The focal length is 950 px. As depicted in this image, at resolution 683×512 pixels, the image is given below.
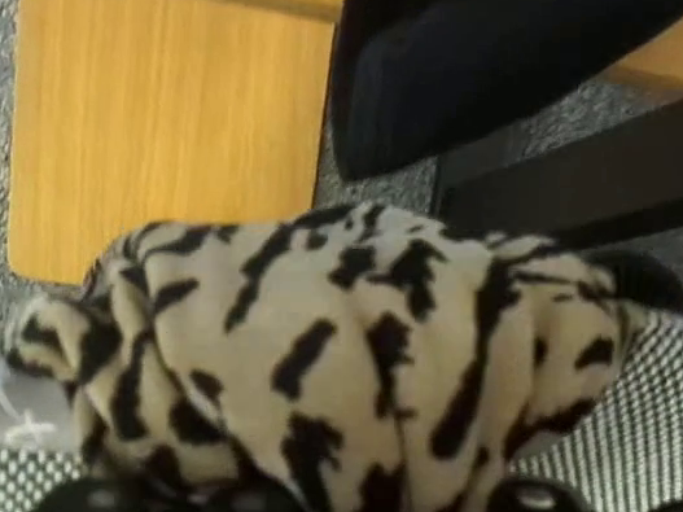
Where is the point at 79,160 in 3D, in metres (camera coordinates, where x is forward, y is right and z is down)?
(0.943, -0.264, -0.098)

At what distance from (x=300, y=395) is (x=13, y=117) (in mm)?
925

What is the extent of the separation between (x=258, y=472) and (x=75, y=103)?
87.8 centimetres

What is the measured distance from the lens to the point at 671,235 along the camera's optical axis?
4.082ft

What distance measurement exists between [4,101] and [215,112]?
0.730ft

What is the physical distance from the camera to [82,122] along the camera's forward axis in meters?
0.95

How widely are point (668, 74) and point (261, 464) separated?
31.7cm

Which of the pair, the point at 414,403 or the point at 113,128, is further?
the point at 113,128

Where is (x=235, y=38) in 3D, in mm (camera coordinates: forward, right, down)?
(1013, -113, -228)

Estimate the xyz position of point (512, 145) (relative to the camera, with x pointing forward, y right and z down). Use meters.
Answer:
(1.092, 0.183, -0.119)

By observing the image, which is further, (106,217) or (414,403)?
(106,217)

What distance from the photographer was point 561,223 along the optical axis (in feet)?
2.81

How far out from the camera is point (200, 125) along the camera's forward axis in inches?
38.95

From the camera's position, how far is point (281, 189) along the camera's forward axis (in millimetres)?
1012

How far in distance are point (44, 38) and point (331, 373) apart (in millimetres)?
897

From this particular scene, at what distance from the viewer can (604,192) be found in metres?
0.81

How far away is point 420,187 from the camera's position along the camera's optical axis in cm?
105.8

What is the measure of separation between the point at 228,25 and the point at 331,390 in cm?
92.7

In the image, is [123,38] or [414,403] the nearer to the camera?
[414,403]

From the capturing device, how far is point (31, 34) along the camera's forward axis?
94.1 cm

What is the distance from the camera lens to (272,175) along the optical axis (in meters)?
1.01
